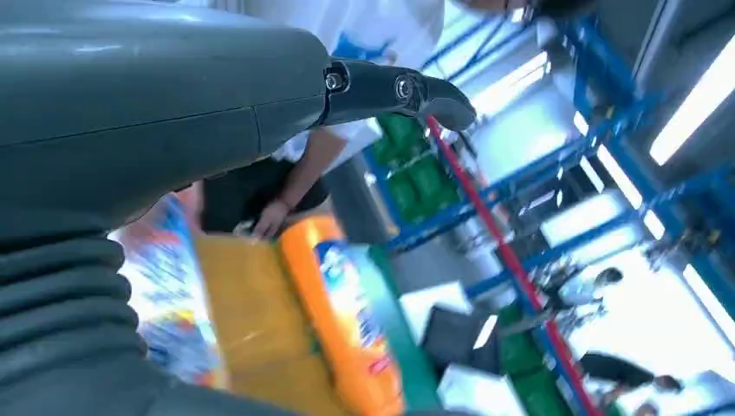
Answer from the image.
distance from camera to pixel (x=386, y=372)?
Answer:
Approximately 42.0 cm.
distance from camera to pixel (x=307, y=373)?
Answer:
Approximately 42.0 cm.
